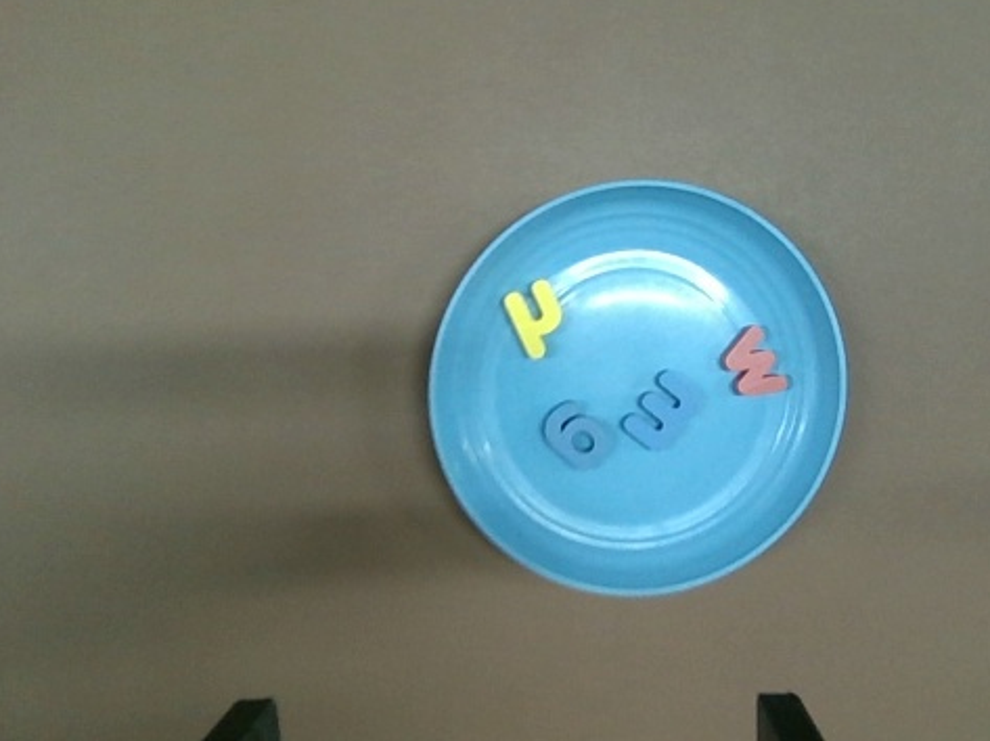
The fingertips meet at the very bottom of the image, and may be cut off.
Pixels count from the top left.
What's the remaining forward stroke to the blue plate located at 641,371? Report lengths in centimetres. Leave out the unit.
24.5
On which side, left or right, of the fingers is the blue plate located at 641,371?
right
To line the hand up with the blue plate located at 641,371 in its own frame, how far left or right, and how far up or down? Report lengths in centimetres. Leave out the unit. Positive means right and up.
4.6, 5.1
